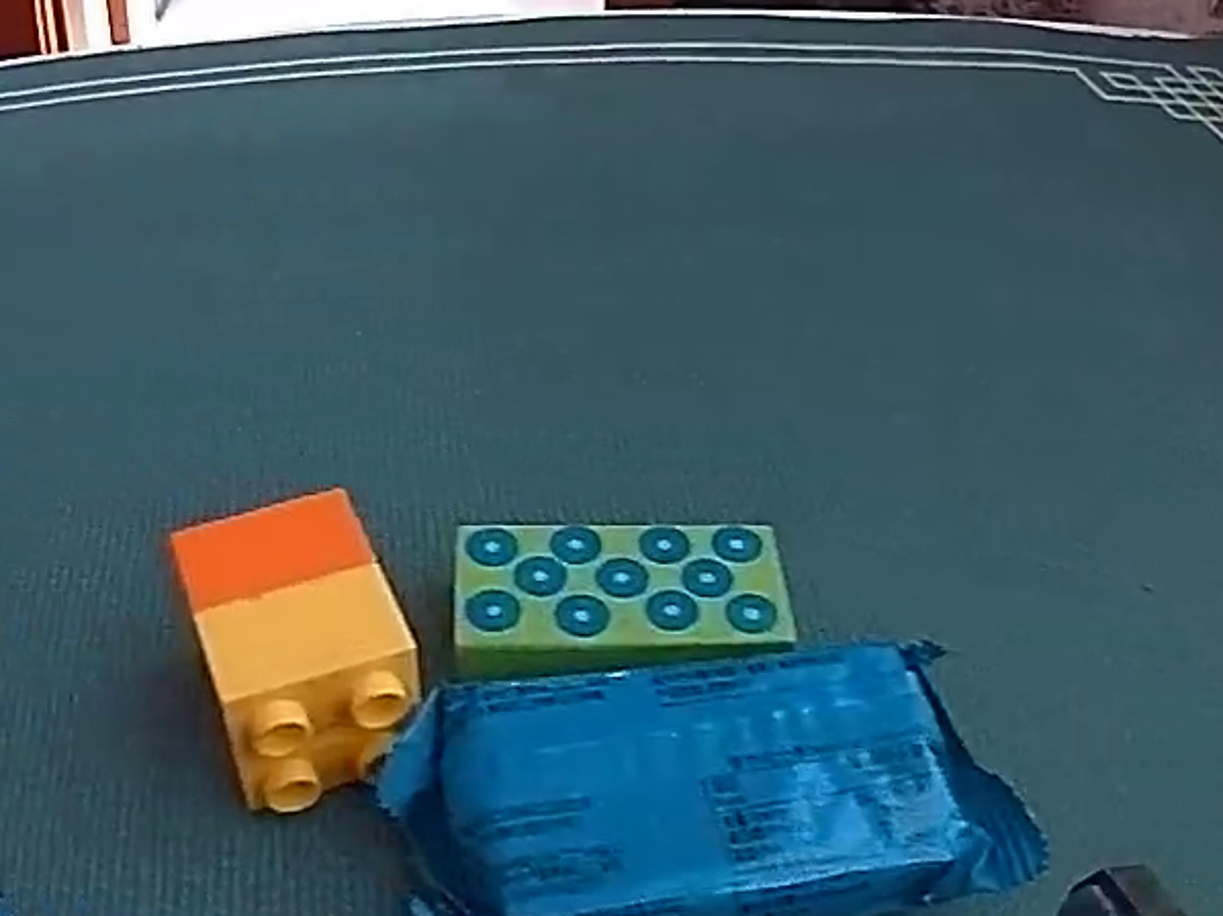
**How wide does the orange-and-yellow block measure, in mm? A rough figure will do. Leave out the unit.**
32

**Can u tell how long the orange-and-yellow block is
In mm, please. A rough figure will do. Leave out the unit.**
48

**What's the depth of the green brick at pixel [518, 567] in this frame, in mm? A rough figure will do. Leave out the unit.**
229

